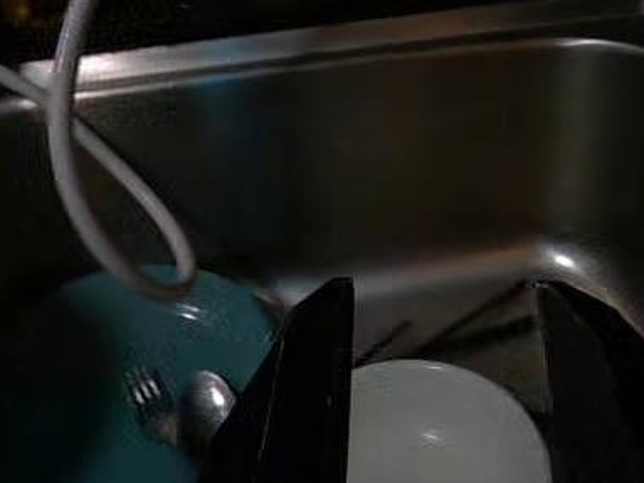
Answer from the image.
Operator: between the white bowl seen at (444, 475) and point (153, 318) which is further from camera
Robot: point (153, 318)
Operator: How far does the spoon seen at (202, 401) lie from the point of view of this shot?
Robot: 445 mm
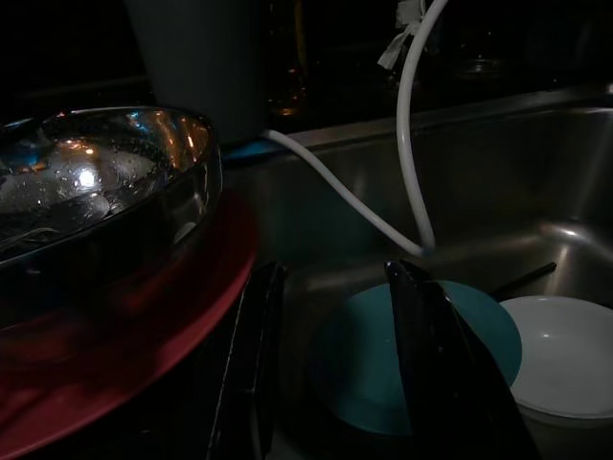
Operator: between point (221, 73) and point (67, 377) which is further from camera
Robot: point (221, 73)
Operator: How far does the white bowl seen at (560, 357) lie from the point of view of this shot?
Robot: 384 mm
